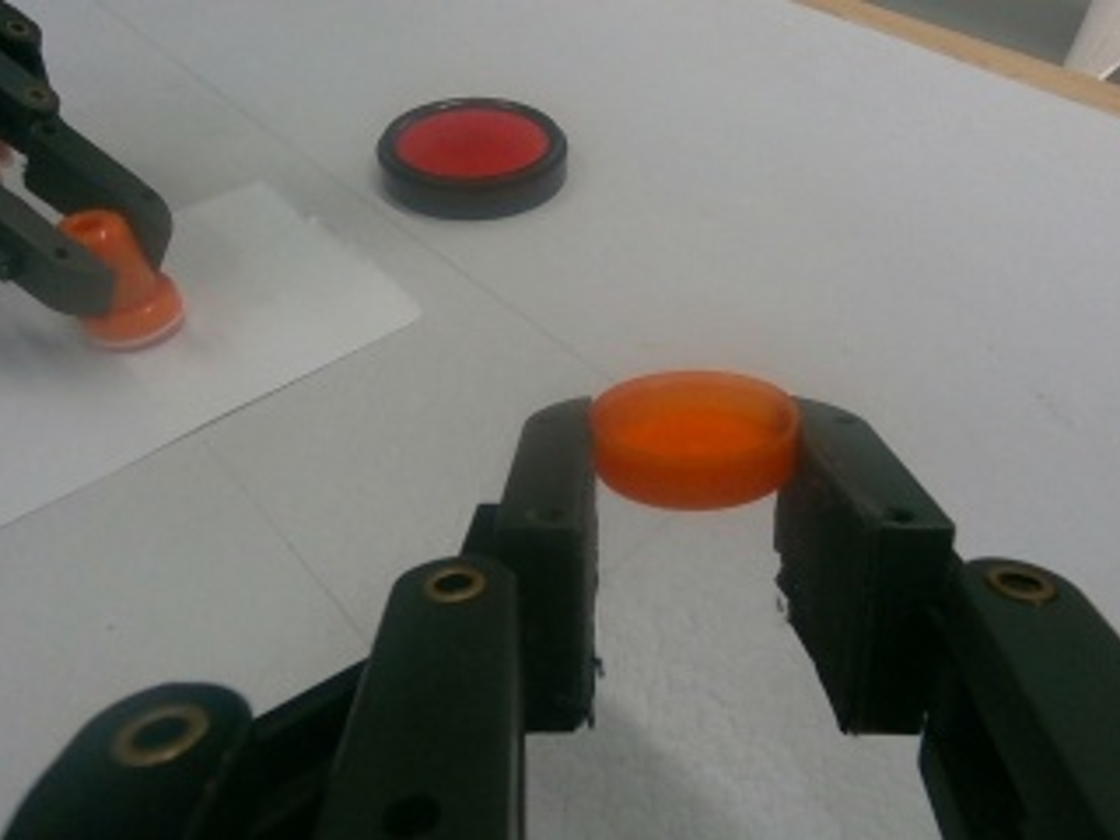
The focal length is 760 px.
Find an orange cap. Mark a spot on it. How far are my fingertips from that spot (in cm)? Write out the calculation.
Where the fingertips would meet: pixel (681, 477), depth: about 11.2 cm
Orange cap: pixel (141, 323), depth: about 20.7 cm
Forward = object depth - fingertip depth = 20.7 - 11.2 = 9.5 cm
Right of the fingertips: about -14.0 cm
Down from the fingertips: about -3.5 cm
Distance = sqrt(forward^2 + right^2 + down^2) = sqrt(9.5^2 + (-14.0)^2 + (-3.5)^2) = 17.3 cm
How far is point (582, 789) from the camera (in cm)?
13.9
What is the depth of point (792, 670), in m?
0.156
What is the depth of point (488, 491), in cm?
18.4
